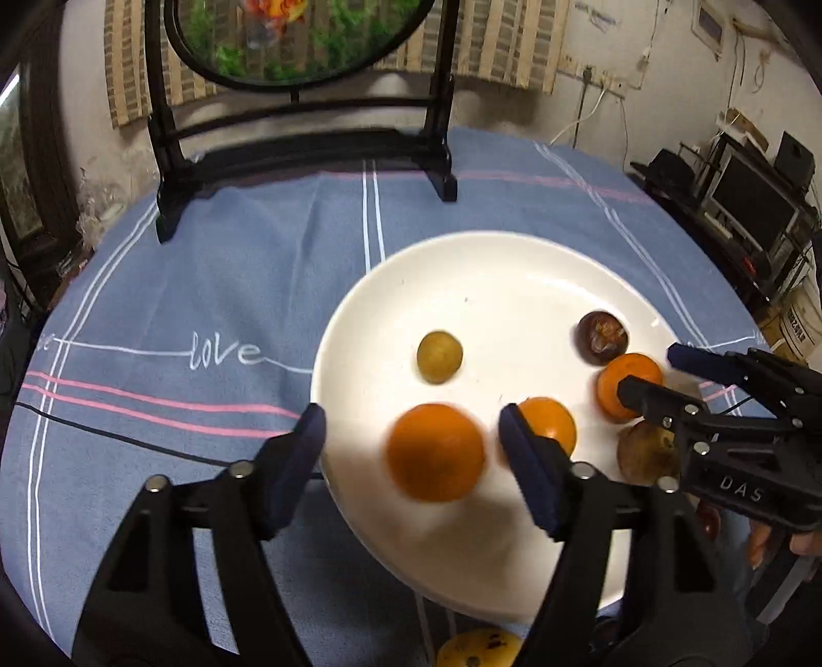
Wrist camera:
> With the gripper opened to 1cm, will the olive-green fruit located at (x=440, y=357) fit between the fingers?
No.
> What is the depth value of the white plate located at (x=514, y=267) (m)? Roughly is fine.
0.23m.
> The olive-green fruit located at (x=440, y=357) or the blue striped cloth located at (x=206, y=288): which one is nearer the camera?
The olive-green fruit.
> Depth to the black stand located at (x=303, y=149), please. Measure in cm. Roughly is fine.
32cm.
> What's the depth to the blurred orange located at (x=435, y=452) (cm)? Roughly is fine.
12cm.
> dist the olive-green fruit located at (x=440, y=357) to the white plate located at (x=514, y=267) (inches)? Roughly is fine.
4in.
